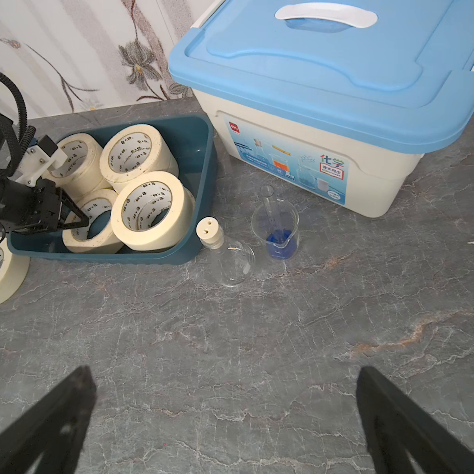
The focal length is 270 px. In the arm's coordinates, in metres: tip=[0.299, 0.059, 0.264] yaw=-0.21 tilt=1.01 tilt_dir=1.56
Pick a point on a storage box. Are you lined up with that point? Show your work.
Storage box: at (333, 89)
Where the gripper would land if lowered vertically: (289, 390)
Offset right in the picture ~ 0.080 m
Offset up in the picture ~ 0.223 m
Picture right, in the arm's axes = (cos(yaw), sin(yaw)) = (cos(-0.21), sin(-0.21)) = (0.978, -0.208)
Picture up, in the arm's axes = (-sin(yaw), cos(yaw)) = (0.208, 0.978)
Move = offset right * picture right + offset up * picture up = 0.080 * (0.978, -0.208) + 0.223 * (0.208, 0.978) = (0.125, 0.201) m
Goal = tip + move = (0.299, 0.059) + (0.125, 0.201) = (0.424, 0.260) m
Length of the move = sqrt(0.125**2 + 0.201**2) = 0.237 m
Lined up (within 0.02 m)? 0.237 >= 0.02, so no
